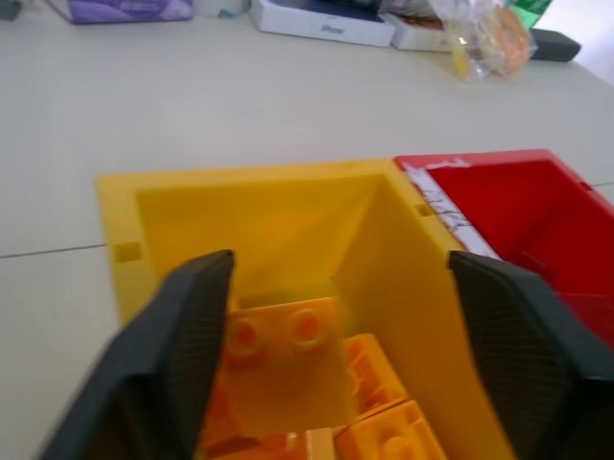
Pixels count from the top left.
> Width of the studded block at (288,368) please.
around 3.4 centimetres
